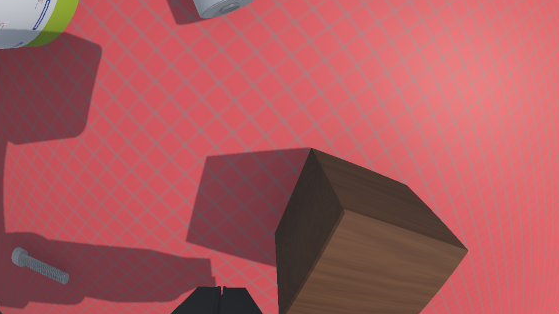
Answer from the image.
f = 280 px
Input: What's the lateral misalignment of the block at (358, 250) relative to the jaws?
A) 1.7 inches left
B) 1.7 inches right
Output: B)
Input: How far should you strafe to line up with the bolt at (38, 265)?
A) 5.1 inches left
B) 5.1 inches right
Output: A)
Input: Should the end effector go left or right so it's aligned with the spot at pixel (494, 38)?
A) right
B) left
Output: A)
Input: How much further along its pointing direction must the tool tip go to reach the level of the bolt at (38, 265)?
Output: 0.7 inches
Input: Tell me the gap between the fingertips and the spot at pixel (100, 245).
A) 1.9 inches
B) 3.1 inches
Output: B)
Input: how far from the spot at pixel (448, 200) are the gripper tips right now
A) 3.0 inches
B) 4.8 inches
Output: B)
